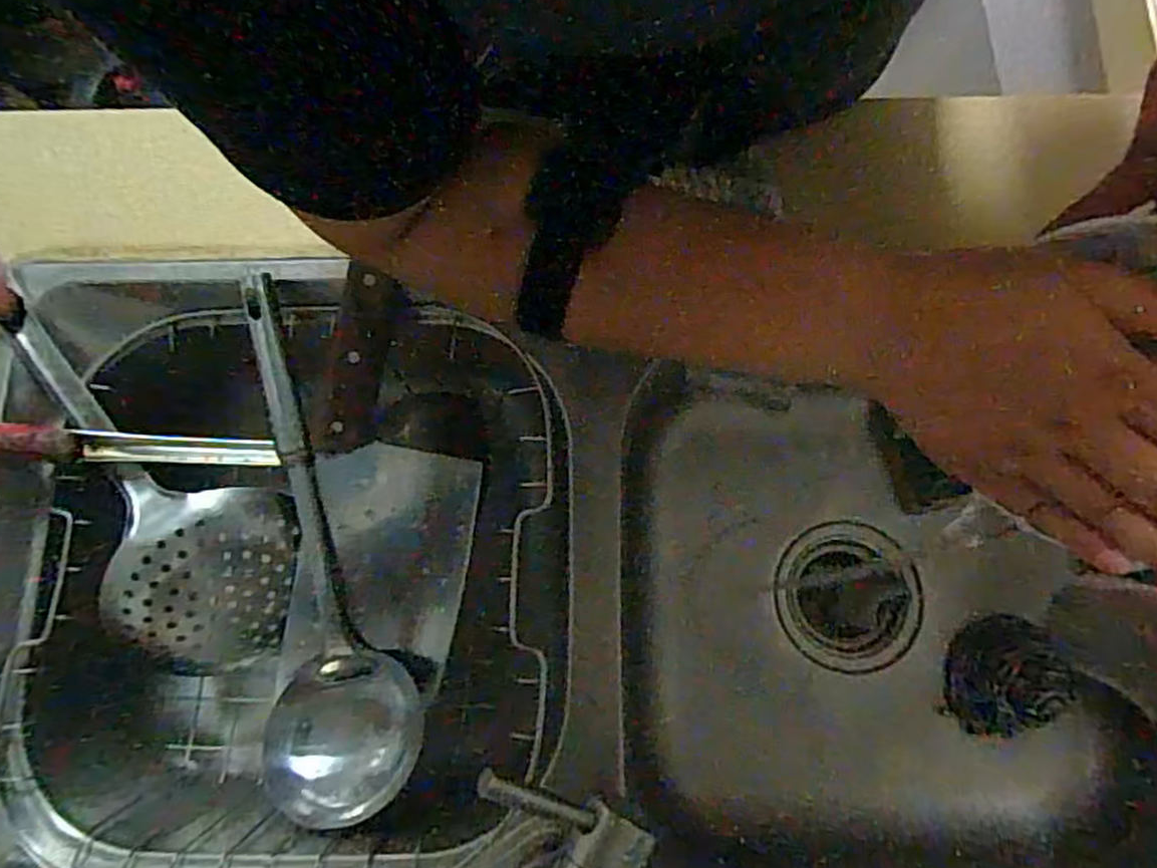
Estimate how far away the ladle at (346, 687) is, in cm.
44.3
